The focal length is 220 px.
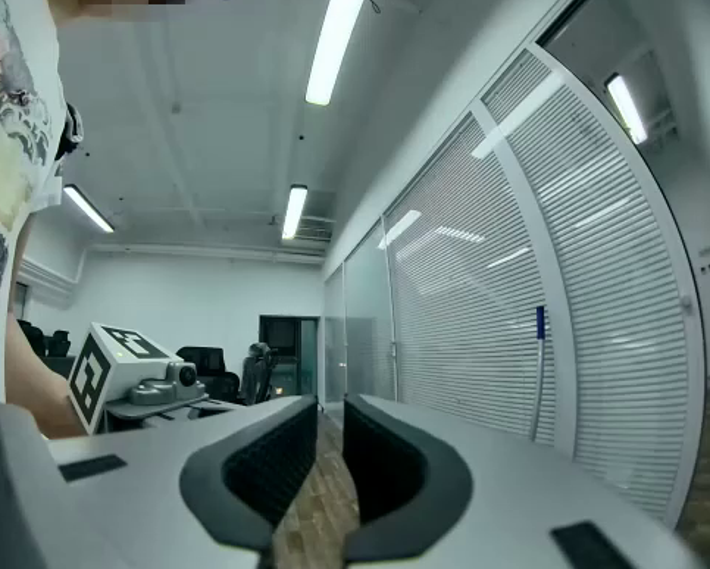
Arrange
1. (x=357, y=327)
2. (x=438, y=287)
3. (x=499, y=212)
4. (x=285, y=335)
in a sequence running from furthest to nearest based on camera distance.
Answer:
(x=285, y=335)
(x=357, y=327)
(x=438, y=287)
(x=499, y=212)

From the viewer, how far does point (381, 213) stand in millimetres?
2175

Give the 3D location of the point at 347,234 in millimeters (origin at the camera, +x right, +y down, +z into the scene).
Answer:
(-99, -719, 3136)

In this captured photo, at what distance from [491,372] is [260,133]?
3.309 m

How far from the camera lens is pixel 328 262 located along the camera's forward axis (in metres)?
4.119

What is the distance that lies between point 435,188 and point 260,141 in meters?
2.400

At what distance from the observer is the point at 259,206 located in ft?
12.040

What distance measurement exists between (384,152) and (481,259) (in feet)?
5.432

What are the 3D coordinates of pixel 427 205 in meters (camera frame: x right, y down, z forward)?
(0.533, -0.577, 1.553)

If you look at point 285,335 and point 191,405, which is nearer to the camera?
point 191,405

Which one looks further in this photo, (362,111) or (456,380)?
(362,111)

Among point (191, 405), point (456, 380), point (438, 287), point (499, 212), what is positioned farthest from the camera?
point (438, 287)

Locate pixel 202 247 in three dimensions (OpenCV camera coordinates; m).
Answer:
(-2.923, -0.724, 3.638)

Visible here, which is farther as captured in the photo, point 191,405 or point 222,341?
point 222,341

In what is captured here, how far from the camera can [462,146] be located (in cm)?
120.3

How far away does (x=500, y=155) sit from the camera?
952mm

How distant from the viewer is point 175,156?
227.0cm

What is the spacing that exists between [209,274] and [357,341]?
127.46 inches

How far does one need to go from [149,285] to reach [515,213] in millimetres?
5262

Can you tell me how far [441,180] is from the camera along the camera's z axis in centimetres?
140.3

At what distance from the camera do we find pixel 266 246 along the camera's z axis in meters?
4.182

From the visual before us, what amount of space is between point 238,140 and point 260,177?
722 mm

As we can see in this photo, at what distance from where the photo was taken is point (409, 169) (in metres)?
1.730
